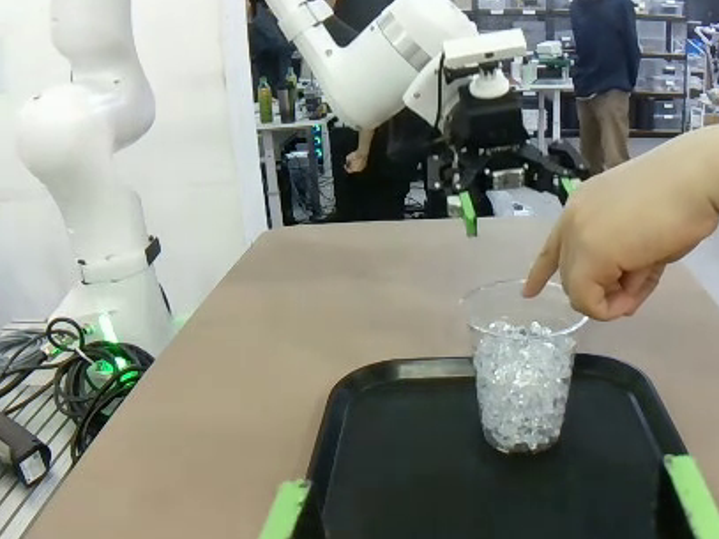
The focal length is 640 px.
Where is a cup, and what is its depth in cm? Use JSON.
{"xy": [522, 336], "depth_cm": 38.3}
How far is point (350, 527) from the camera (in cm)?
37.5
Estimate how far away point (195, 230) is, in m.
1.904
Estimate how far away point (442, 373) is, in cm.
53.4
